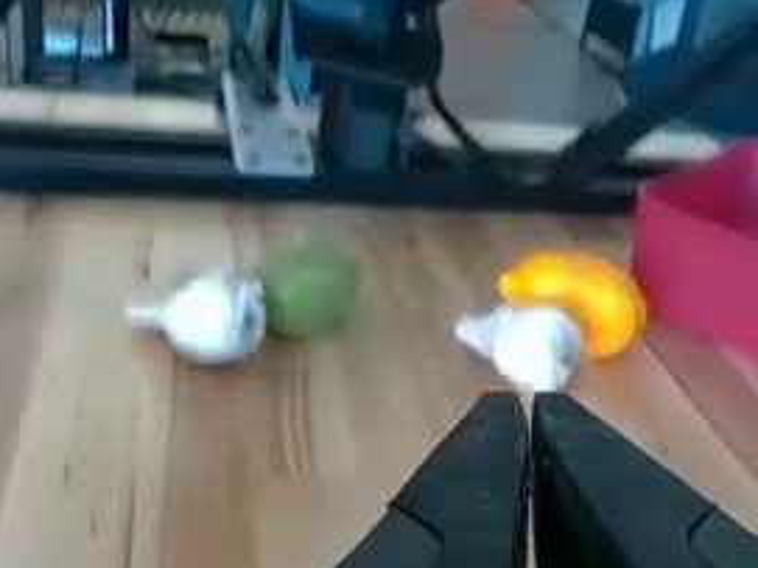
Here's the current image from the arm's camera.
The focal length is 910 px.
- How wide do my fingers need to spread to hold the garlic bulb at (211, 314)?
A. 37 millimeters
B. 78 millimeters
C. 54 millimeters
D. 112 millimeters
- A
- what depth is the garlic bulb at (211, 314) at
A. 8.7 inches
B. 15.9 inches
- B
